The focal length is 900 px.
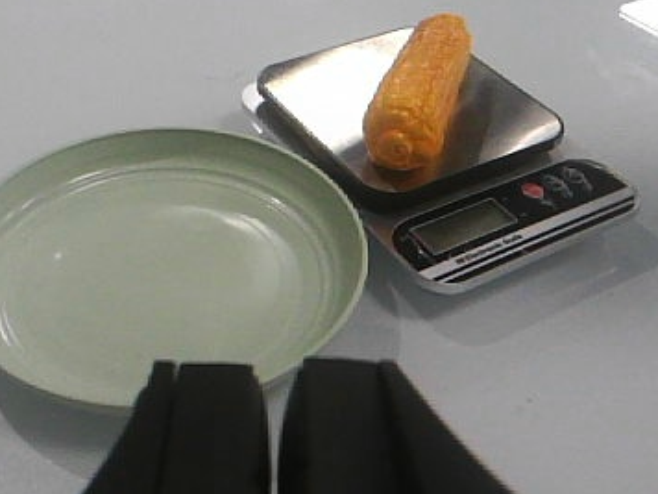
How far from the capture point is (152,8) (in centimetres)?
67.6

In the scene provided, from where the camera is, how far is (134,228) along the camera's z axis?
0.473m

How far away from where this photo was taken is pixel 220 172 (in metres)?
0.505

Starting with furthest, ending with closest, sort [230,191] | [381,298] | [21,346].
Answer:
[230,191] → [381,298] → [21,346]

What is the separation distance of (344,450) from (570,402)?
0.343m

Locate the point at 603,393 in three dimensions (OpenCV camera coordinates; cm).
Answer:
(12.4, 6.6, 42.5)

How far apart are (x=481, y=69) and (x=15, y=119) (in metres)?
0.291

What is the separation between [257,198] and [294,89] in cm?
7.7

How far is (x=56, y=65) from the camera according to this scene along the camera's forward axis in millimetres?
609

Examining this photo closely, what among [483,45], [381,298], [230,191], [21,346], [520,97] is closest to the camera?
[21,346]

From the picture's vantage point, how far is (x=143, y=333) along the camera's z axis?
1.372 feet

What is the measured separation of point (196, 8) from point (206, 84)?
10.8 cm

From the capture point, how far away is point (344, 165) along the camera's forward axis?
0.475 m

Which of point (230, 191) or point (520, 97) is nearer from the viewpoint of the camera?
point (230, 191)

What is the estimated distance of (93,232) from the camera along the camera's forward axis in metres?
0.468

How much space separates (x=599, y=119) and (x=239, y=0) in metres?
0.283

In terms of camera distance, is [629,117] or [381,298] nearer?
[381,298]

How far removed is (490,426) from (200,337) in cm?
13.6

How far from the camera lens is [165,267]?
45.3 centimetres

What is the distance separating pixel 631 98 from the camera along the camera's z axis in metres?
0.617

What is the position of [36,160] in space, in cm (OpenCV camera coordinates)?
(-15.6, -4.6, 47.3)

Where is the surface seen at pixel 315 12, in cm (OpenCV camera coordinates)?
(-1.1, -17.9, 68.4)

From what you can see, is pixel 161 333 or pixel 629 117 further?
pixel 629 117
